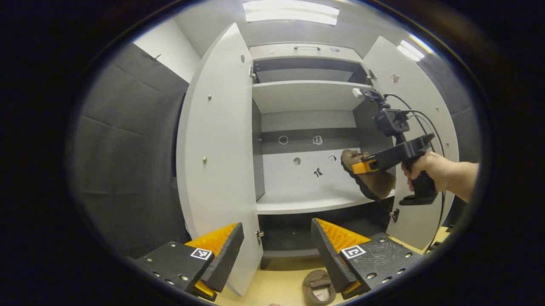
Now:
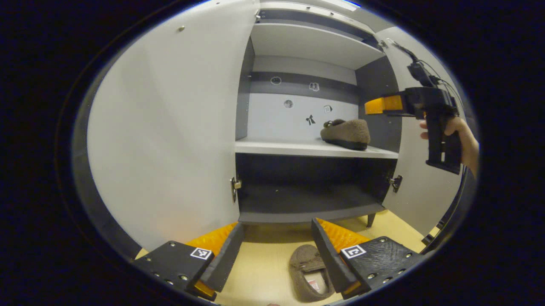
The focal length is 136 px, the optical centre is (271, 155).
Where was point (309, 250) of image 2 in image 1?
[319, 272]
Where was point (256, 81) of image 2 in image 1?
[267, 142]
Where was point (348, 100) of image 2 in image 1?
[350, 147]
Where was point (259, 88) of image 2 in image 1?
[269, 149]
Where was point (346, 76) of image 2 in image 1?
[344, 120]
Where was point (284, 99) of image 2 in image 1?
[292, 157]
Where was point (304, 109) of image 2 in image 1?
[311, 163]
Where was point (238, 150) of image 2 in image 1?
[259, 212]
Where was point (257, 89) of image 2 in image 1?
[268, 150]
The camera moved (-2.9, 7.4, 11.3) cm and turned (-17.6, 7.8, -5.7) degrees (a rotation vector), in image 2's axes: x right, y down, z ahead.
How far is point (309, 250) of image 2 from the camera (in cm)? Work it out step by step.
Match in image 1: (319, 272)
Lens distortion: too large to triangulate
Depth by eye ~ 26.8 cm
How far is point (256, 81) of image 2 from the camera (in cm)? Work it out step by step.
Match in image 1: (267, 142)
Lens distortion: too large to triangulate
Depth by eye ~ 49.7 cm
